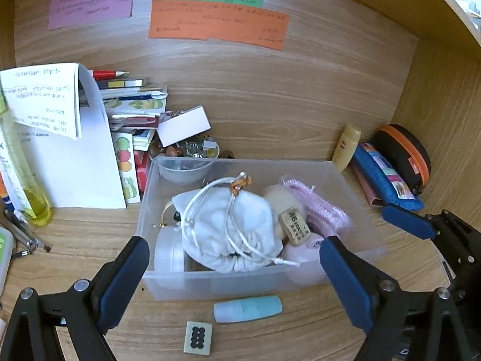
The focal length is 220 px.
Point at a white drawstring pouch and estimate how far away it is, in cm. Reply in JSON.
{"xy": [227, 230], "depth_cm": 16.2}
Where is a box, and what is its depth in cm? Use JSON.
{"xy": [171, 175], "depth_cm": 30.3}
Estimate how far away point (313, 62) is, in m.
0.332
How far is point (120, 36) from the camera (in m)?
0.249
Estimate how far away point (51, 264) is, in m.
0.195
